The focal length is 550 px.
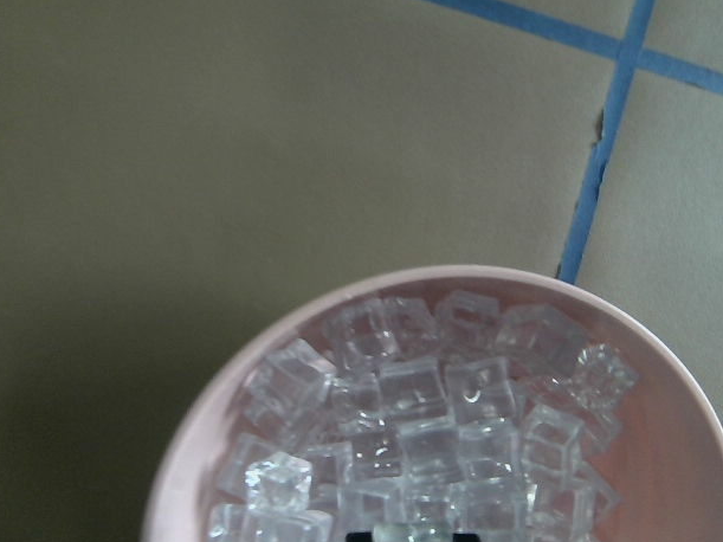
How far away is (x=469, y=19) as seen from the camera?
0.261 m

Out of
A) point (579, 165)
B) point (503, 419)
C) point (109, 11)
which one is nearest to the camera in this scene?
point (503, 419)

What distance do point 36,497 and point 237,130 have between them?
0.203m

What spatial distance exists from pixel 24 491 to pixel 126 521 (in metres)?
0.050

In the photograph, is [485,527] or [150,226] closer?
[485,527]

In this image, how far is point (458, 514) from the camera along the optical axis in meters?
0.215

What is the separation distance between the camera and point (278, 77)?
25.7 centimetres

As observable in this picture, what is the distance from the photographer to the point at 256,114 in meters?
0.258

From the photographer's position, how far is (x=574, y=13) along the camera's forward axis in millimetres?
265

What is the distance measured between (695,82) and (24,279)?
0.340 m

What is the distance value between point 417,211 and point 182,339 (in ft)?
0.425

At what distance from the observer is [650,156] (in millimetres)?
275

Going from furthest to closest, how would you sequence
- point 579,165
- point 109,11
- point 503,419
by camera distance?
point 579,165
point 109,11
point 503,419

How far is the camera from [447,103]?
0.867 feet

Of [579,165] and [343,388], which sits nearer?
[343,388]

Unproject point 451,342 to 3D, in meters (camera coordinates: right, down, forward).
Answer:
(0.036, 0.029, 0.220)

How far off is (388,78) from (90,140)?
0.465 feet

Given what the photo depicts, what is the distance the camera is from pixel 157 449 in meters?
0.269

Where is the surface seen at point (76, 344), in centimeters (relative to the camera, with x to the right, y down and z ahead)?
(-13.6, 3.5, 26.1)

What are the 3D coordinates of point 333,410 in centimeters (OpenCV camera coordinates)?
(-1.1, 5.4, 21.3)

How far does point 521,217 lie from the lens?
27.3 centimetres

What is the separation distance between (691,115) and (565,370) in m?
0.160

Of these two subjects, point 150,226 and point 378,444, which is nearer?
point 378,444
